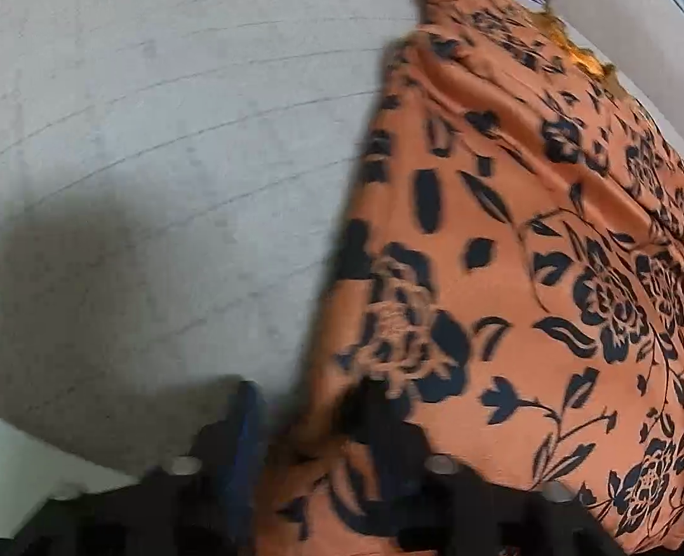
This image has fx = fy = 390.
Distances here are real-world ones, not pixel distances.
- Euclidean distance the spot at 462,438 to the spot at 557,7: 69.5 cm
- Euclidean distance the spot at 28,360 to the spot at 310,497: 10.0 cm
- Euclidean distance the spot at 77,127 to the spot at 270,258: 10.2 cm
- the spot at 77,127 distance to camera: 12.7 cm
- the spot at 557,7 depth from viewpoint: 46.4 cm
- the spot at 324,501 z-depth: 10.4 cm
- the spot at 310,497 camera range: 10.4 cm
